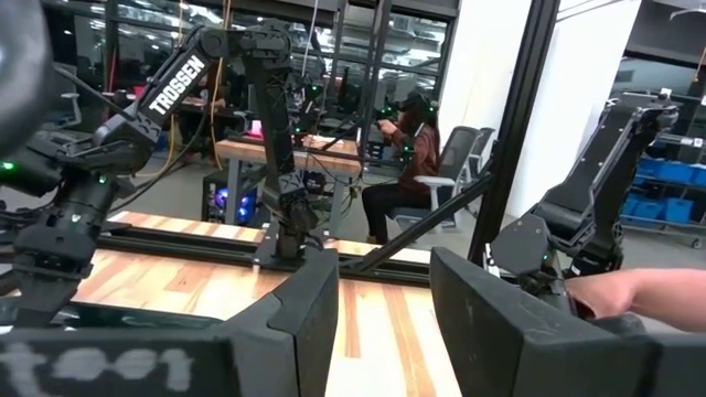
Which one is closer to the lens, the spot at pixel column 105, row 237 or the spot at pixel column 575, row 110, in this image? -> The spot at pixel column 105, row 237
Depth estimate for the spot at pixel column 157, row 207, please. Use millimeters. -> 2941 millimetres
Compare the depth of the spot at pixel column 248, row 60 and the spot at pixel column 218, row 195; which is closer to the camera? -> The spot at pixel column 248, row 60
What depth does the camera see the spot at pixel column 113, row 193 at? Use millimeters. -> 443 millimetres
In this photo, does the spot at pixel column 198, row 228 lie less than 1700 millimetres from the point the shot was taken from? -> Yes
Straight-line distance, the spot at pixel column 113, row 193 to the spot at pixel column 218, row 195? Use millimeters. -> 2115 millimetres
